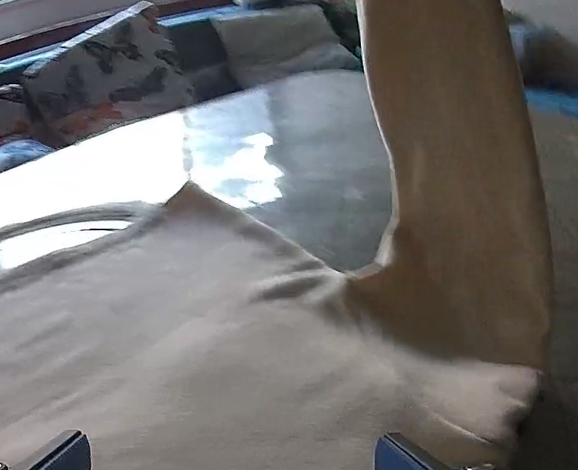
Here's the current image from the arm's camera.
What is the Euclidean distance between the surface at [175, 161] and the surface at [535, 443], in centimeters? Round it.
43 cm

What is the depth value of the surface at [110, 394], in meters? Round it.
0.23 m

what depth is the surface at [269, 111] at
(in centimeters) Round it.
67 cm

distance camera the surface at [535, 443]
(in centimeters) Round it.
19 cm

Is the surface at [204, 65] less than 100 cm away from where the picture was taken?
nope

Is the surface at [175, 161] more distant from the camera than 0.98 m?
nope

